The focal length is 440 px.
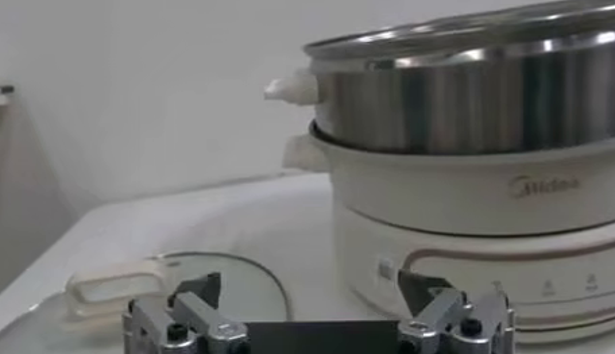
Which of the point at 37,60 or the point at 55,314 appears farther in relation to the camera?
the point at 37,60

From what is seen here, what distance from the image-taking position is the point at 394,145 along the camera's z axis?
0.30 m

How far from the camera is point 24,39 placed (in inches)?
26.34

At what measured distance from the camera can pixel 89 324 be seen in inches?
14.66

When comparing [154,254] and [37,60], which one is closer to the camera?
[154,254]

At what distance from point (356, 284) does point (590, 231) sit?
7.03 inches

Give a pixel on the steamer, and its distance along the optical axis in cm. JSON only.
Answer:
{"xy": [499, 85], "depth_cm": 25.4}

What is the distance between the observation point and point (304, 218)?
0.59 m

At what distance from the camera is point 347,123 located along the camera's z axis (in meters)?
0.33

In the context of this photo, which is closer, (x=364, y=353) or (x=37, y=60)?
(x=364, y=353)

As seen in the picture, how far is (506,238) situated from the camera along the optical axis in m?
0.29

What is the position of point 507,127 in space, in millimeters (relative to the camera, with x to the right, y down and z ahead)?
(115, -28, 260)

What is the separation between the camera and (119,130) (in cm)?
72.2

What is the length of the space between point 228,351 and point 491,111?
198mm

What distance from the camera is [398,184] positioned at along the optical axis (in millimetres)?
309

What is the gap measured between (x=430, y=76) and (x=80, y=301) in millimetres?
333

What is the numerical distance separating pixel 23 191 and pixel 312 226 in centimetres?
53.5

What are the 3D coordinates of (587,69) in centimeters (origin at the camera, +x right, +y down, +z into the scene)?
(15.3, -5.9, 24.8)
